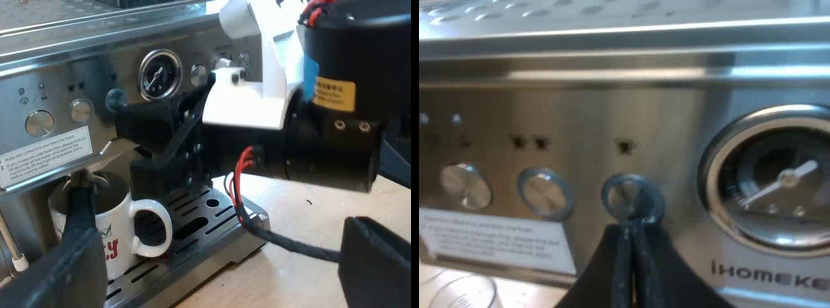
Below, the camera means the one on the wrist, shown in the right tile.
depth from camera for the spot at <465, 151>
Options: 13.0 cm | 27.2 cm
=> 13.0 cm
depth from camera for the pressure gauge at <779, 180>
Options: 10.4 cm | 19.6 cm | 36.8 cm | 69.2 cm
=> 10.4 cm
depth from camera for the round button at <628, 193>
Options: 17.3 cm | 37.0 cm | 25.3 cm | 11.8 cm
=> 11.8 cm
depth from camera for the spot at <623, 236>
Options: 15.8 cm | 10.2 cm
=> 10.2 cm
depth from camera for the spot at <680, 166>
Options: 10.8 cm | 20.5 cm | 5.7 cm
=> 10.8 cm
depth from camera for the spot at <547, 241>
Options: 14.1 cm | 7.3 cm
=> 14.1 cm
